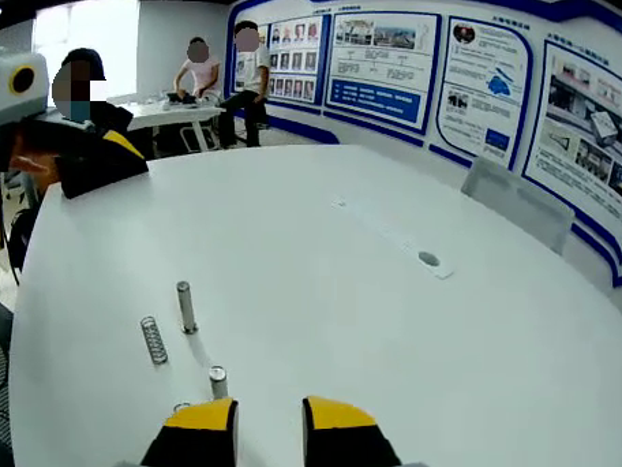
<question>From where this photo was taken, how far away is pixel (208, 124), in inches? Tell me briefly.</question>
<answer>Maybe 89.7 in.</answer>
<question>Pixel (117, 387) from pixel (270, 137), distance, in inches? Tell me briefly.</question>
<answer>Around 152.5 in, point to point.</answer>
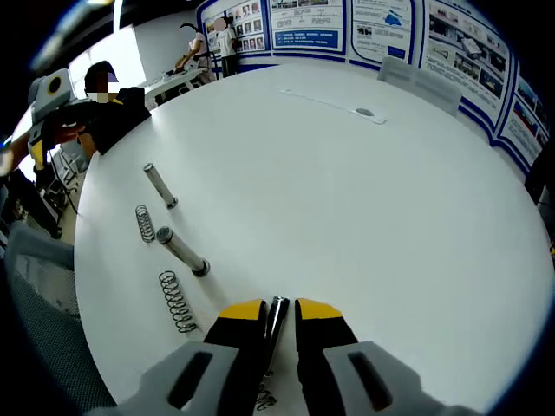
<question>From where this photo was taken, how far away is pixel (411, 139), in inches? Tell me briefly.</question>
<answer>Maybe 10.0 in.</answer>
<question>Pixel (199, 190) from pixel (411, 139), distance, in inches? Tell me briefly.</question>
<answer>Around 14.2 in, point to point.</answer>
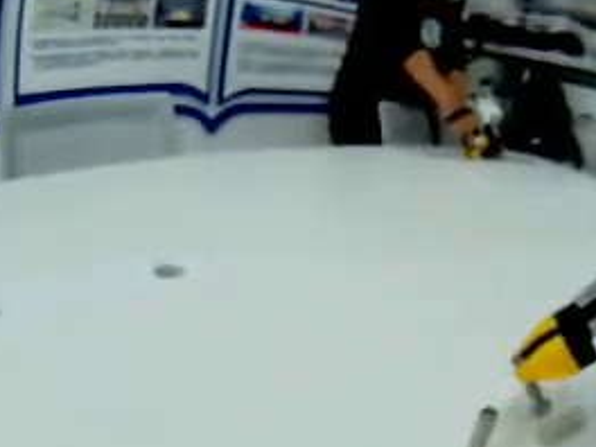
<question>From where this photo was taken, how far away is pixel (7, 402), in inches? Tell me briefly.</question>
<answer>Maybe 12.4 in.</answer>
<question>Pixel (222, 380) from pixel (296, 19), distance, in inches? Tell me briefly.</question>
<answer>Around 94.9 in, point to point.</answer>
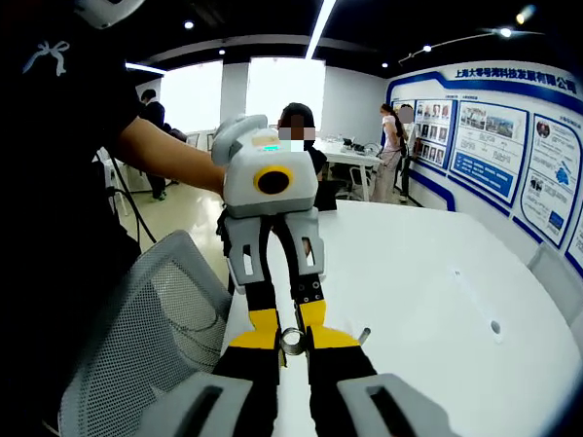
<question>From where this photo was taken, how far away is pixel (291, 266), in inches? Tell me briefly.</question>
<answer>Maybe 6.8 in.</answer>
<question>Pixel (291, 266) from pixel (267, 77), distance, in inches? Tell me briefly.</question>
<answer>Around 195.2 in, point to point.</answer>
